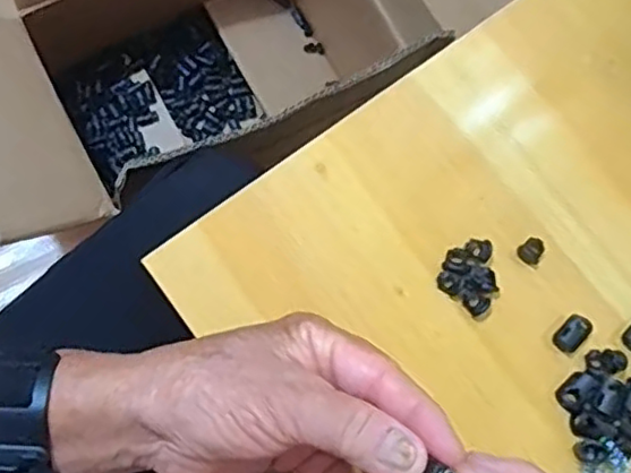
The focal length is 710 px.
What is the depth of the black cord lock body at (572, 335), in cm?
38.7
